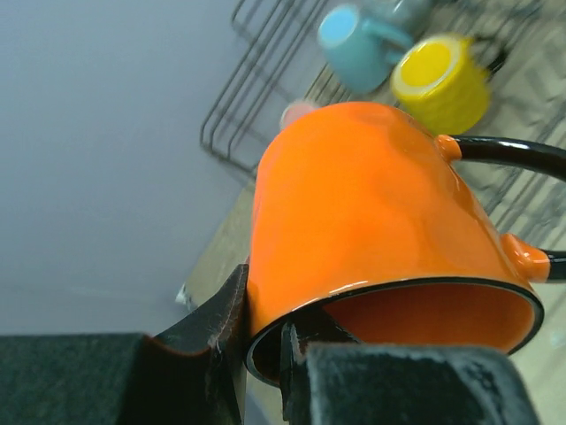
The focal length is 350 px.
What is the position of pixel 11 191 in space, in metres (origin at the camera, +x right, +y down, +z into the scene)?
(-0.367, -0.032, 0.453)

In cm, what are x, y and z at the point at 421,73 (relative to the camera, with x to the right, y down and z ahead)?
(14.7, -15.6, 37.6)

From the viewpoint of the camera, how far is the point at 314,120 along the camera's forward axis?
0.401 feet

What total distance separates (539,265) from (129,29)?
1.662 ft

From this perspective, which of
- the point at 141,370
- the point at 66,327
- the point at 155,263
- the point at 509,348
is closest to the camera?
the point at 141,370

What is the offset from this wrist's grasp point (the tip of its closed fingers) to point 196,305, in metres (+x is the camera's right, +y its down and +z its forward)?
(-0.171, 0.154, 0.531)

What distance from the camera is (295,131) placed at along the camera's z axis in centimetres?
12.5

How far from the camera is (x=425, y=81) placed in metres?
0.369

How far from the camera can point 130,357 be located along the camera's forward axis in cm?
3.2

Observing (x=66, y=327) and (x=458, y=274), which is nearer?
(x=458, y=274)

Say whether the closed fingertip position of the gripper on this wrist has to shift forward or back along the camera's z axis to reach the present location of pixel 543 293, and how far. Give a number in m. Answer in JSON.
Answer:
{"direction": "forward", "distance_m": 0.215}

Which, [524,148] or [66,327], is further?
[66,327]

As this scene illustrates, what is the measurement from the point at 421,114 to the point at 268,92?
29.5 centimetres

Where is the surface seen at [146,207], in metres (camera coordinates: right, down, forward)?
(-0.239, -0.013, 0.582)

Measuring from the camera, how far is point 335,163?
0.342 feet

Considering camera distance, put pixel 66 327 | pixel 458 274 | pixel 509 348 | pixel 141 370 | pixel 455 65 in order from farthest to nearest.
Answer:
pixel 66 327
pixel 455 65
pixel 509 348
pixel 458 274
pixel 141 370

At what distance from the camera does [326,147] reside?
0.362ft

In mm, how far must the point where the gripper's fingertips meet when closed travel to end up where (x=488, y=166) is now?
391

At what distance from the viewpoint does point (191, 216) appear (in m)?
0.646

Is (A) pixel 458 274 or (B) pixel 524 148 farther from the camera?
(B) pixel 524 148

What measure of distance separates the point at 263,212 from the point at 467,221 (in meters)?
0.062

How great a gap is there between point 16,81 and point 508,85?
0.604 meters

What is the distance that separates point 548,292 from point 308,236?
1.273ft

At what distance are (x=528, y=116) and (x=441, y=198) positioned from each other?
1.391ft

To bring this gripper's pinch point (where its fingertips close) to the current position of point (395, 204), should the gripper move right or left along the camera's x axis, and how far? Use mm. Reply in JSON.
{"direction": "right", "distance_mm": 36}

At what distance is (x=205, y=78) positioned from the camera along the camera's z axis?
0.527 metres

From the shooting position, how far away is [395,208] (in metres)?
0.088
